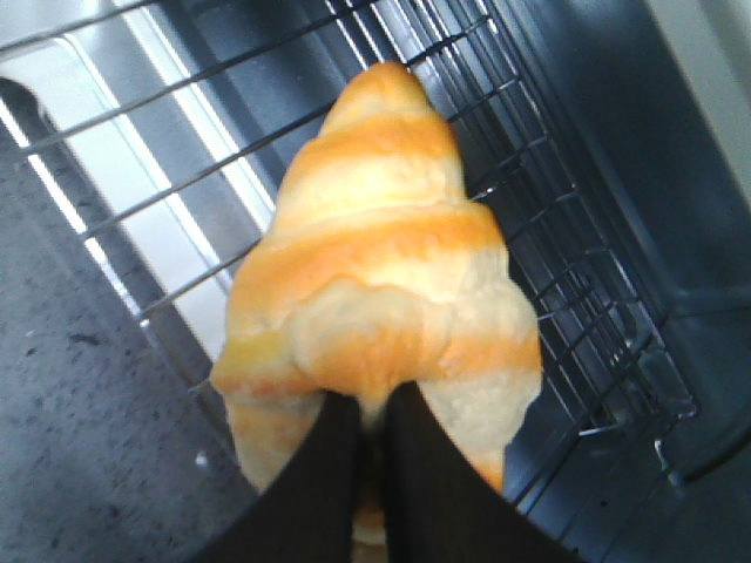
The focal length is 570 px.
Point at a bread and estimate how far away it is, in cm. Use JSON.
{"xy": [373, 287], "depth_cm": 10.8}
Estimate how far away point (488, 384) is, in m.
0.12
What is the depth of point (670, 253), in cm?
29.0
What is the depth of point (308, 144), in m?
0.13
